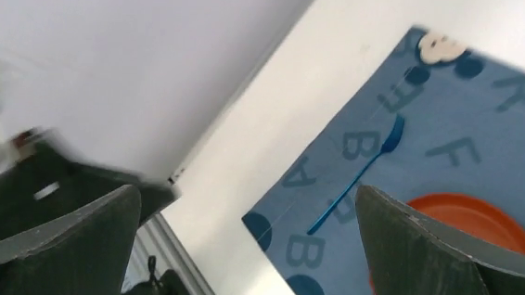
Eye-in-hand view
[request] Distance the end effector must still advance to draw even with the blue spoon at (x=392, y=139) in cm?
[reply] roughly 24.7 centimeters
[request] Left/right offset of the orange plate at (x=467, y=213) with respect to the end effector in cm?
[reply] 24.9 centimeters right
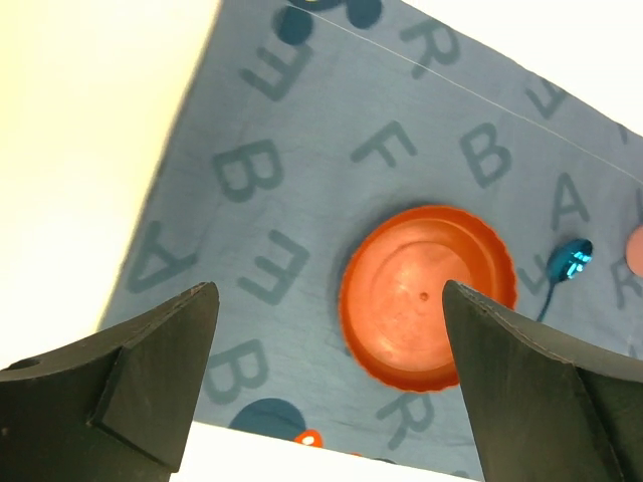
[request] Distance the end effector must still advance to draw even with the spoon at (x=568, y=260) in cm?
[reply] roughly 16.3 centimeters
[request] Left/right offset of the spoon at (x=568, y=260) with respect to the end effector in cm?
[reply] 24.5 centimeters right
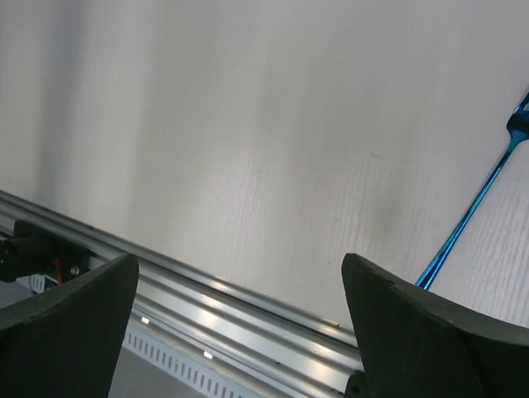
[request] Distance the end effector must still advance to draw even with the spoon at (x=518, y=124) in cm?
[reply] roughly 14.4 centimeters
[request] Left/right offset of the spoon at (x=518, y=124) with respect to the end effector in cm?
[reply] 21.9 centimeters right
